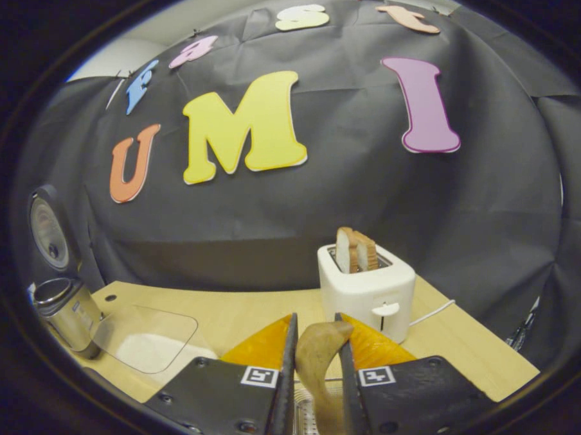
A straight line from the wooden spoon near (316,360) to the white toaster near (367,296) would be 6.1 inches long.
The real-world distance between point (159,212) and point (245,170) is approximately 13.0 inches.
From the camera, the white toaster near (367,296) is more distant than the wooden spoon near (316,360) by 5.2 inches.
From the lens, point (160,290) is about 23.0 inches away.
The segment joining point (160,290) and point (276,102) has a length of 28.8 inches.
